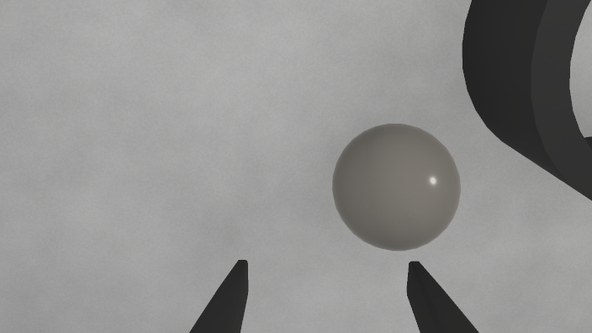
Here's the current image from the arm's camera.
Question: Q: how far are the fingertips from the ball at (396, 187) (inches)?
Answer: 2.2in

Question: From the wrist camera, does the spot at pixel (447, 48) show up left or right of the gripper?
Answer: right

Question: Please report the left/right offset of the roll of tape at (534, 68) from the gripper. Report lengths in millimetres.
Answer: right: 52mm

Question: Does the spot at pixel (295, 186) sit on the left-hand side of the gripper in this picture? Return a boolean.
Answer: true

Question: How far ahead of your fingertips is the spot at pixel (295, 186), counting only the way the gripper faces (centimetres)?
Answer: 1.5cm

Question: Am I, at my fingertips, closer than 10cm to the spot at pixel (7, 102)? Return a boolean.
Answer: false

